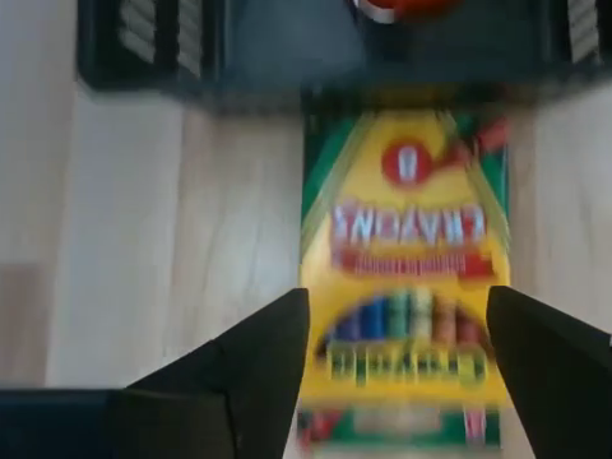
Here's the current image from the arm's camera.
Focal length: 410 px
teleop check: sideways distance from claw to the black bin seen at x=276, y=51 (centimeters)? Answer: Approximately 4.5 cm left.
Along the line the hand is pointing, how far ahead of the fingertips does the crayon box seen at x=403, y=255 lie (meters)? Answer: Around 0.031 m to go.
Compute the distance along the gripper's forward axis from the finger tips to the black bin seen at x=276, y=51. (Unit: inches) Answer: Estimated 2.9 in.
